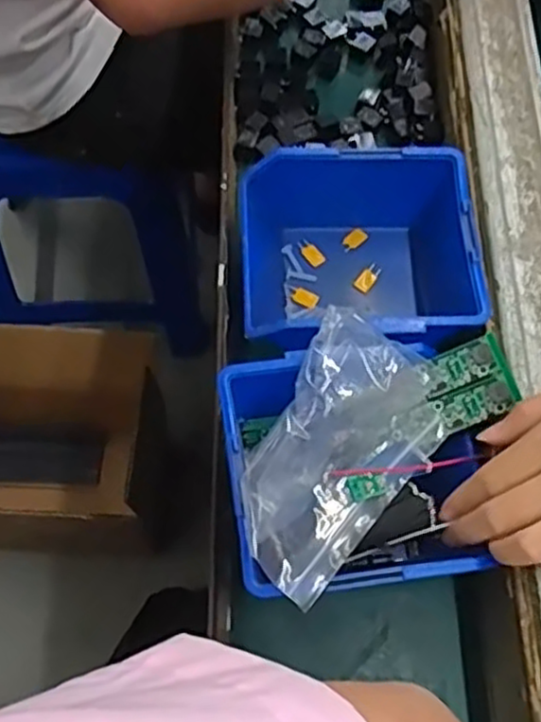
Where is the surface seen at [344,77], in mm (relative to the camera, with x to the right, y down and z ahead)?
(55, -211, 549)

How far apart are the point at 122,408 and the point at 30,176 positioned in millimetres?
329

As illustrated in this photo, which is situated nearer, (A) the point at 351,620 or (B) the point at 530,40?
(A) the point at 351,620

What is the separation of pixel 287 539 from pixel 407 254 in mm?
224

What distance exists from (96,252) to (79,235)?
5.1cm

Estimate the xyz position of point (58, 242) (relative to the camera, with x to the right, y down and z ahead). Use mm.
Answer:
(-358, -199, 1206)

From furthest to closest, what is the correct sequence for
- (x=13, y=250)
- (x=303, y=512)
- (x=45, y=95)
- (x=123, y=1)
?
(x=13, y=250)
(x=45, y=95)
(x=123, y=1)
(x=303, y=512)

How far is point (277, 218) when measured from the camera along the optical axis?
0.473m

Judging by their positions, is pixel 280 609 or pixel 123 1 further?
pixel 123 1

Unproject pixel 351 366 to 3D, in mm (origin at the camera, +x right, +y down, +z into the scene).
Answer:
(41, 3, 364)

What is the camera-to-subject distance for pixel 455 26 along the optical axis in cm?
49.2

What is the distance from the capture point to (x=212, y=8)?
1.556 ft

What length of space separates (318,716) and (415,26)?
0.495m

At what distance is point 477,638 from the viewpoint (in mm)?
388

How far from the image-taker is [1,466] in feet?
3.523

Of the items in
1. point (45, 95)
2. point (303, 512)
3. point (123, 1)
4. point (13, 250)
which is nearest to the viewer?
point (303, 512)

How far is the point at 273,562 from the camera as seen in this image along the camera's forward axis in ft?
1.106

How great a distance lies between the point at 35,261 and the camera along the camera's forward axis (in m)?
1.178

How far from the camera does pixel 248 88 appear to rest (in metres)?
0.517

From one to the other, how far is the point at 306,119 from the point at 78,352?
50.7 cm

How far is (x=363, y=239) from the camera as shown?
48.6cm

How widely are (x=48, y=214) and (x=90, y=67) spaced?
0.580 meters

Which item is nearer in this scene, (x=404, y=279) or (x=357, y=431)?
(x=357, y=431)
